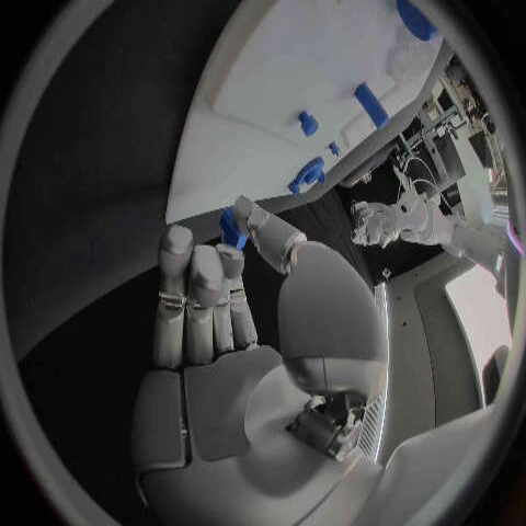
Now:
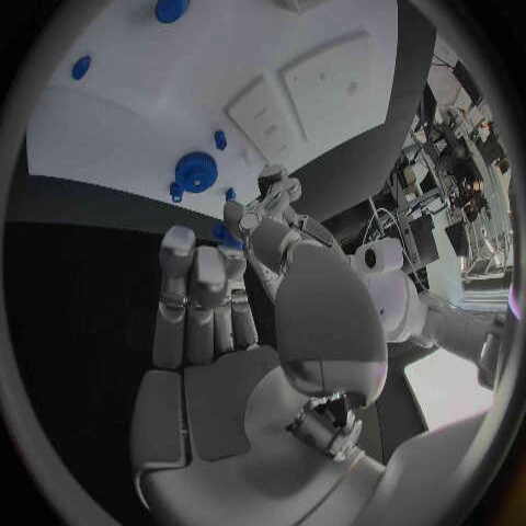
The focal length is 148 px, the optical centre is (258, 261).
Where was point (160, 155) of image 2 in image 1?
[295, 166]
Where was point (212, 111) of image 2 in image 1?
[334, 133]
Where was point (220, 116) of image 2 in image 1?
[337, 135]
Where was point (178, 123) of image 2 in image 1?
[315, 145]
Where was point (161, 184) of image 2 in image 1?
[284, 184]
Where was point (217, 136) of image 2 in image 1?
[333, 147]
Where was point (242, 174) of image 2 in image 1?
[330, 159]
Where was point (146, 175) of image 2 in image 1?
[278, 182]
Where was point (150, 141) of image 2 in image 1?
[294, 160]
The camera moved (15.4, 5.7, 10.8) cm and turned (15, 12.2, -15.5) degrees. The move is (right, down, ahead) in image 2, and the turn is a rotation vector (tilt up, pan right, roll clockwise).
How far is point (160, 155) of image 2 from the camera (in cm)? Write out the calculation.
In image 1: (295, 166)
Lens distortion: too large to triangulate
Depth ≈ 14.1 cm
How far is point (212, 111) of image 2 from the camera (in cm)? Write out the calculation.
In image 1: (334, 133)
Lens distortion: too large to triangulate
Depth ≈ 12.2 cm
